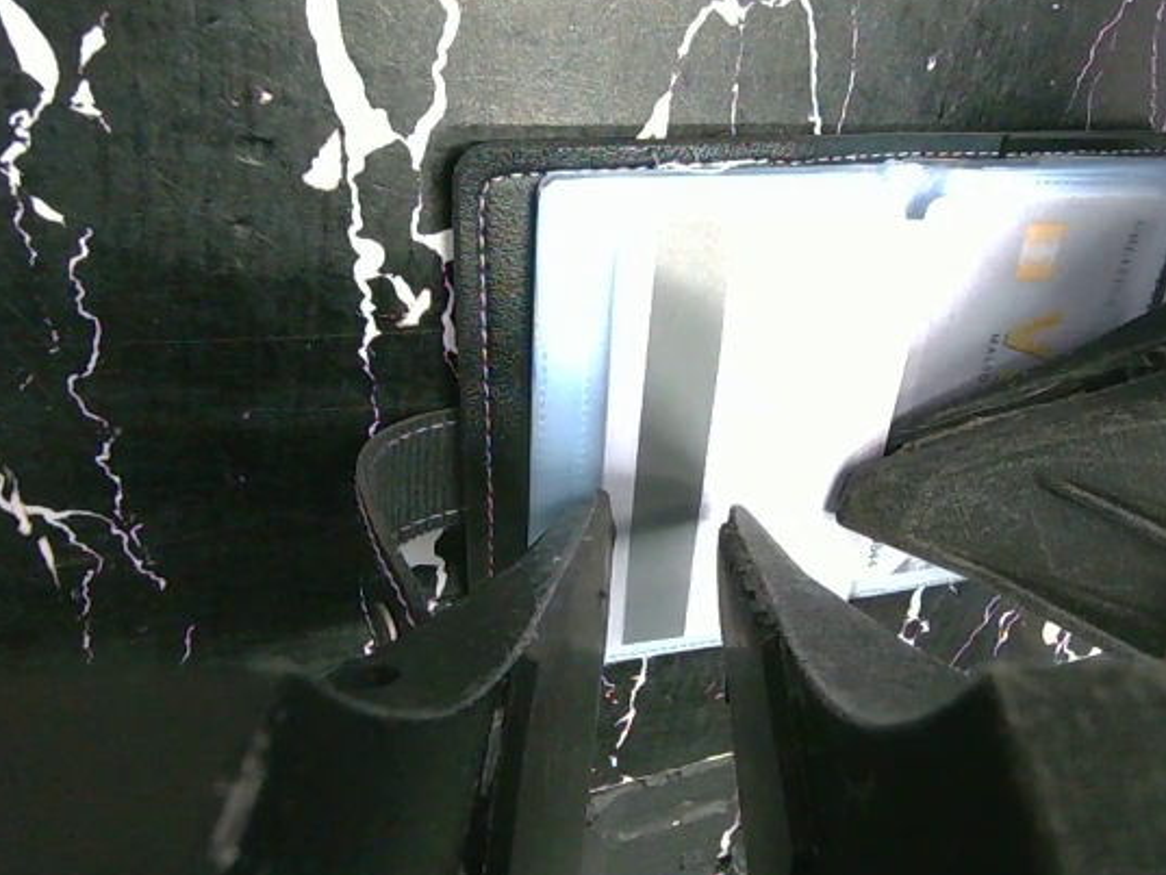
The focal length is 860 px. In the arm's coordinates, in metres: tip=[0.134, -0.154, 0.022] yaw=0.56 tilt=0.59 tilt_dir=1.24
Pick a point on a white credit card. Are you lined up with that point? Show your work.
White credit card: at (741, 322)
Going straight down, the gripper lands at: (652, 507)
Error right in the image ≈ 0.016 m
Error up in the image ≈ 0.033 m
Image right, in the arm's axes = (cos(yaw), sin(yaw)) = (cos(0.56), sin(0.56)) = (0.847, 0.531)
Image up, in the arm's axes = (-sin(yaw), cos(yaw)) = (-0.531, 0.847)
Move = error right × image right + error up × image up = 0.016 × (0.847, 0.531) + 0.033 × (-0.531, 0.847) = (-0.004, 0.036) m
Goal = tip + move = (0.134, -0.154) + (-0.004, 0.036) = (0.130, -0.118) m
Distance to move = √((-0.004)² + 0.036²) = 0.036 m
Lined up (within 0.02 m)? 0.036 ≥ 0.02, so no
